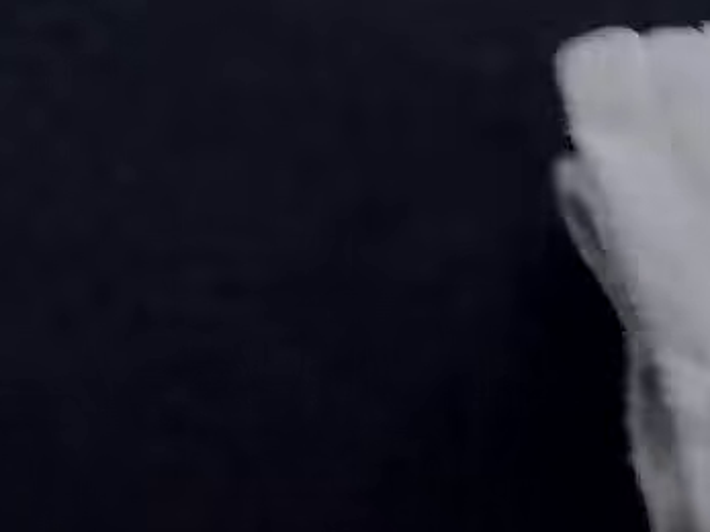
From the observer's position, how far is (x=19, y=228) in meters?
0.180

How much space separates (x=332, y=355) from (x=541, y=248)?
3.7cm

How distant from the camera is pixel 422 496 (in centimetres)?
16.4

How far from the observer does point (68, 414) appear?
0.169 m

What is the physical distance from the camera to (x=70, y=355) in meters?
0.173

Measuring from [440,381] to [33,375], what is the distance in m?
0.063

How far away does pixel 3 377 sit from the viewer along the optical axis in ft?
0.561

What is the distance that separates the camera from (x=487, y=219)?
0.180 meters

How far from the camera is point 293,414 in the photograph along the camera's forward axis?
0.556 feet

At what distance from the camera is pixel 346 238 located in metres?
0.179

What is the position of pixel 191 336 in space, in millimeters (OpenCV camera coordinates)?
(-25, 11, 174)

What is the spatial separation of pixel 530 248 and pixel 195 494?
0.212 ft

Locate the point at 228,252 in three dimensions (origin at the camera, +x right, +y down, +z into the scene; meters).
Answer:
(-0.020, -0.002, 0.178)

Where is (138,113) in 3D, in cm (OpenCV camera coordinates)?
(-3.6, -2.5, 18.6)

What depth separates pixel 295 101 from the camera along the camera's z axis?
187mm

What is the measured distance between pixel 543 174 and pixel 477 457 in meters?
0.048

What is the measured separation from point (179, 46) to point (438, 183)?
51 mm

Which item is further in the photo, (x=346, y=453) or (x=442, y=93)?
(x=442, y=93)

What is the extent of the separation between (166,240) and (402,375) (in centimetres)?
4.3
